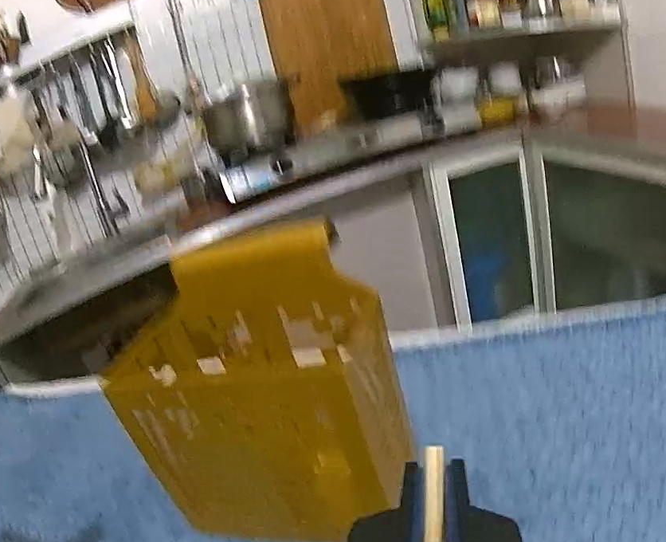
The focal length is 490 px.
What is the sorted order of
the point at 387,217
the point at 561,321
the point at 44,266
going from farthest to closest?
the point at 44,266 > the point at 387,217 > the point at 561,321

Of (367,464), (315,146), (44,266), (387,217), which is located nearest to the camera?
(367,464)

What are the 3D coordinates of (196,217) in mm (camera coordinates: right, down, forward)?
(-348, -140, 1211)

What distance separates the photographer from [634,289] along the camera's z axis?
42.75 inches

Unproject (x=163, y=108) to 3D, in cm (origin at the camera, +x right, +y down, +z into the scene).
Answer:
(-54.4, -51.5, 142.7)

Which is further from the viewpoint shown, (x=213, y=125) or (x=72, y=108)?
(x=72, y=108)

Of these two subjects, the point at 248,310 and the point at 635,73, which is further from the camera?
the point at 635,73

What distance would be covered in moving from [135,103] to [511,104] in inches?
46.34

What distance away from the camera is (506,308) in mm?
1442

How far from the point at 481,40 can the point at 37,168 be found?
1.531 m

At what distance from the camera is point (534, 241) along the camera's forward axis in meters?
1.375

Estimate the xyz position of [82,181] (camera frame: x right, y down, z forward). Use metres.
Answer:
(-0.811, -0.308, 1.416)

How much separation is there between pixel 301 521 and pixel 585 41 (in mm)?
1863

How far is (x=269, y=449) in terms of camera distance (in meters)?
0.238

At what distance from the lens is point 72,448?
17.26 inches

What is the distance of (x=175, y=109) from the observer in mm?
1464

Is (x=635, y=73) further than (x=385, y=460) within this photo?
Yes

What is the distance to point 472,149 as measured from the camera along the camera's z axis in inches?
48.44

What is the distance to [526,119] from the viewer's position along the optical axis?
4.451 ft

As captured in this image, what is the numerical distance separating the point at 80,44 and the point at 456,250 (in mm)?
1302

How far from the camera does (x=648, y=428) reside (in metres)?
0.263

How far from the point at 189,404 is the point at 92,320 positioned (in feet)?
3.307

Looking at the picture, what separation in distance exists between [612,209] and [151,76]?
139.8 cm
